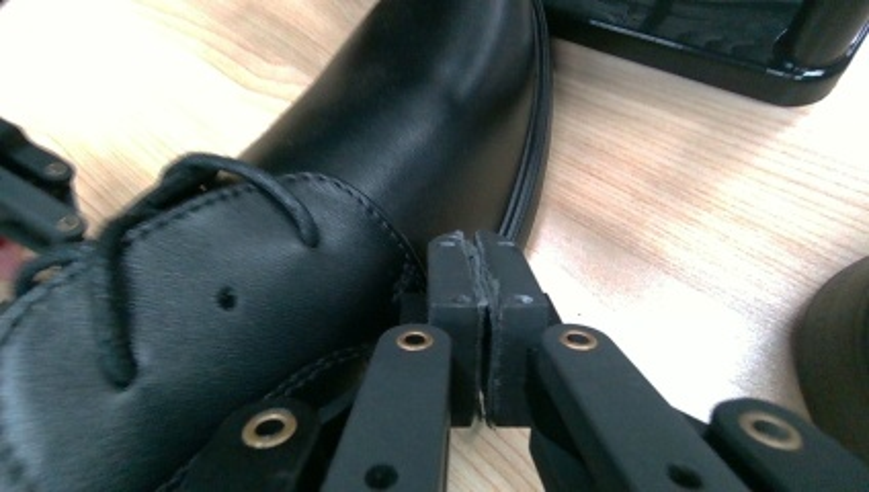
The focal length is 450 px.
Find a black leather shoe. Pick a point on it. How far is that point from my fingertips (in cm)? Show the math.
Where the fingertips would meet: pixel (468, 271), depth ≈ 11.2 cm
Black leather shoe: pixel (244, 275), depth ≈ 8.7 cm
Forward = object depth - fingertip depth = 8.7 - 11.2 = -2.5 cm
Right of the fingertips ≈ -4.6 cm
Down from the fingertips ≈ -0.1 cm
Straight-line distance = √(forward² + right² + down²) = √((-2.5)² + (-4.6)² + (-0.1)²) = 5.2 cm
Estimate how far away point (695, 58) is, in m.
0.154
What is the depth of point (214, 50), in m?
0.253
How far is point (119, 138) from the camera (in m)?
0.250
